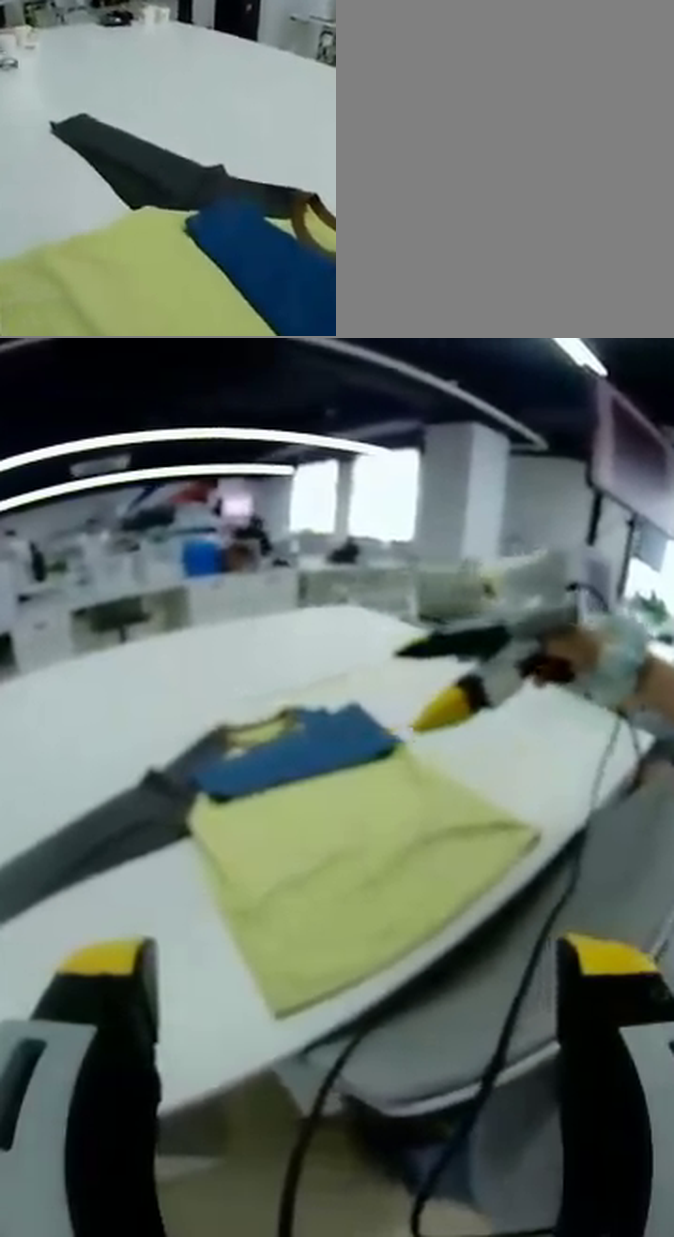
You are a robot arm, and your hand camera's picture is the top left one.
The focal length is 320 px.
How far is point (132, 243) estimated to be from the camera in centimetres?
35.4

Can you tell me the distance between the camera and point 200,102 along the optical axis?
0.690m

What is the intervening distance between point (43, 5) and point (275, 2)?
440.0 cm

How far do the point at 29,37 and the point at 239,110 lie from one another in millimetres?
990

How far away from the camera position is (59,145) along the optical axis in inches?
20.94

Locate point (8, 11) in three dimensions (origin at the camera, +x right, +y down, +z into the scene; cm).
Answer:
(-280.8, -261.7, 461.9)

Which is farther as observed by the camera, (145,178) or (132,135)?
(132,135)

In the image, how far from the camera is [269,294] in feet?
0.963

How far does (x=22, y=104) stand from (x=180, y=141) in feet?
1.284

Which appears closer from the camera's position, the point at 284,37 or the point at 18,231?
the point at 18,231

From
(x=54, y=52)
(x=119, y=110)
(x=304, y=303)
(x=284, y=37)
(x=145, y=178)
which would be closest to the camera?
(x=304, y=303)

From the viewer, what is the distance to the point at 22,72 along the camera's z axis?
877 mm

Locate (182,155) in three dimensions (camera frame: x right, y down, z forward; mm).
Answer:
(23, -21, 516)

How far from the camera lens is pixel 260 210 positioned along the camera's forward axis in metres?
0.399

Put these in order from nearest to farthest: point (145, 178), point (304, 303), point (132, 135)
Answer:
point (304, 303) → point (145, 178) → point (132, 135)

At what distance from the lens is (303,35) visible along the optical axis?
277.7 cm

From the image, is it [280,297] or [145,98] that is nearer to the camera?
[280,297]

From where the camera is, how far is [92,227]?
14.94 inches

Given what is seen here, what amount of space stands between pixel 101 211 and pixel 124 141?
0.584ft

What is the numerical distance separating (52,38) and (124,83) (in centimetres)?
70.7

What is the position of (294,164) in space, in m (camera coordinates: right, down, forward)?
(0.202, -0.003, 0.494)

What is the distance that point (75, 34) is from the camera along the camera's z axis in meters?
1.323

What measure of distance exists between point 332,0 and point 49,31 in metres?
2.082
